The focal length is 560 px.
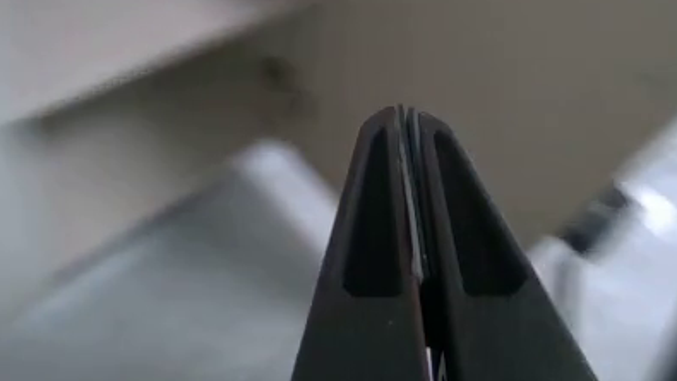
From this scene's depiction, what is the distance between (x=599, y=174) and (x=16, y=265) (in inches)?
24.50

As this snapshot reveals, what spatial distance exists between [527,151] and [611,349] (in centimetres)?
64.4

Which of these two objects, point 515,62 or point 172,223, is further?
point 172,223

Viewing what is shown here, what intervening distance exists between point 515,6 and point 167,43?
1.148 feet

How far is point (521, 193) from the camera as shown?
25.98 inches

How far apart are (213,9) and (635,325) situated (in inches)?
40.06

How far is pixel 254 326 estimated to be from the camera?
2.805ft

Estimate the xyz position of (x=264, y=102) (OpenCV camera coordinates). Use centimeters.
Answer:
(-11.0, -13.4, 83.8)

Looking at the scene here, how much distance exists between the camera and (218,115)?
0.928m

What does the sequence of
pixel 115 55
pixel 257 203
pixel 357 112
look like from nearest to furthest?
pixel 115 55 < pixel 357 112 < pixel 257 203

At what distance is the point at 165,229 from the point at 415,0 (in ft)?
1.778

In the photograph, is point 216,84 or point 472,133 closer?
point 472,133

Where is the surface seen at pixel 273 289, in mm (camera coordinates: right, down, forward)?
(-102, 154, 897)

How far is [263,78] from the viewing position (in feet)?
2.655

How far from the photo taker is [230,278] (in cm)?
88.6

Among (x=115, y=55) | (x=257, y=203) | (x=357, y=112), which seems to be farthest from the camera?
(x=257, y=203)

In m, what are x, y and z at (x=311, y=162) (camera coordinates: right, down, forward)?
(-0.042, -0.045, 0.858)

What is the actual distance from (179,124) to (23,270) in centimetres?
34.6

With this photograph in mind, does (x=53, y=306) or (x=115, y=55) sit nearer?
(x=115, y=55)

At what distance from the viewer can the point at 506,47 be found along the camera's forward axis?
55.8 centimetres

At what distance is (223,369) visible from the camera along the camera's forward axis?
2.650ft

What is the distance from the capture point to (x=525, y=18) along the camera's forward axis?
52.8 cm

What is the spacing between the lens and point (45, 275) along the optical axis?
26.10 inches
